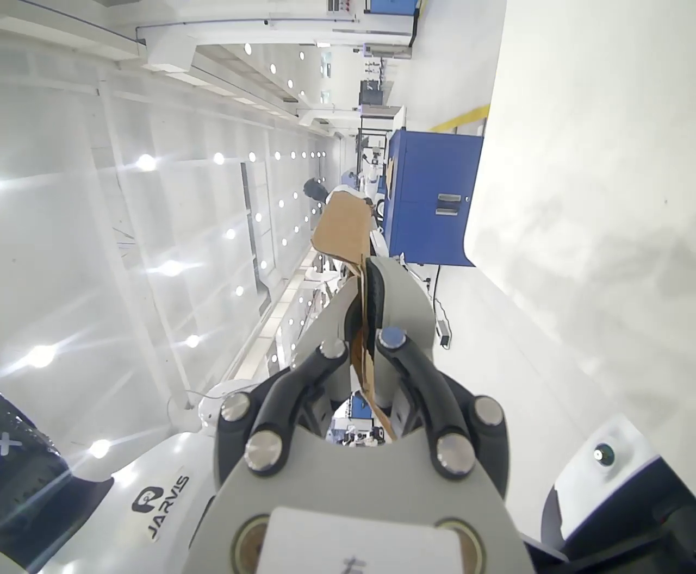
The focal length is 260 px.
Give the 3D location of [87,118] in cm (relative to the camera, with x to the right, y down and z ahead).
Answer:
(-320.0, -183.4, 274.5)

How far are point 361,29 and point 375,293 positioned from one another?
591.7 cm

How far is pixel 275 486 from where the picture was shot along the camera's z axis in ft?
0.170

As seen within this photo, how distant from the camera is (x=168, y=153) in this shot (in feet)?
12.743

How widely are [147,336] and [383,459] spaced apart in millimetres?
4716

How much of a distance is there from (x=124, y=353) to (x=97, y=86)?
11.087ft

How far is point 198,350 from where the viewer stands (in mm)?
4494

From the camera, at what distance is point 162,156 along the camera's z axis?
3769 mm

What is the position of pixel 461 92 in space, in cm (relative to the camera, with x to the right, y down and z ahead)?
(110.5, -189.6, 267.6)

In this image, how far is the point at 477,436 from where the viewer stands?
6.3 centimetres

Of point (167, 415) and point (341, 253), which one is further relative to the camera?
point (167, 415)

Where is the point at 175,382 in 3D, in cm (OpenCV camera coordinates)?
(-291.2, 177.3, 400.7)

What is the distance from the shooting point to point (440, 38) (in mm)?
3393

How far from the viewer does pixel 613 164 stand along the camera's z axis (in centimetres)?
27.3

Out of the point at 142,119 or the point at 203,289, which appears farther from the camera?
the point at 203,289

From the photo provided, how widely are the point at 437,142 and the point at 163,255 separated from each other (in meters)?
4.276

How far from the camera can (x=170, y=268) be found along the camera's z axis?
3954 mm

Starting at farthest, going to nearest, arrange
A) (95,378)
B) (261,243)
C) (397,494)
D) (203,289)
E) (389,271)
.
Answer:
(261,243), (203,289), (95,378), (389,271), (397,494)

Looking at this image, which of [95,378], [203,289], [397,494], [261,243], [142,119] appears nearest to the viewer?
[397,494]

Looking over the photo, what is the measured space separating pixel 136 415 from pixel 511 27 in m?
5.066

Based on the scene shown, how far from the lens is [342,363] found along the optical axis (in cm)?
8.2

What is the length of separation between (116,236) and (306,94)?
19.758 feet

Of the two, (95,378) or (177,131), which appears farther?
(177,131)
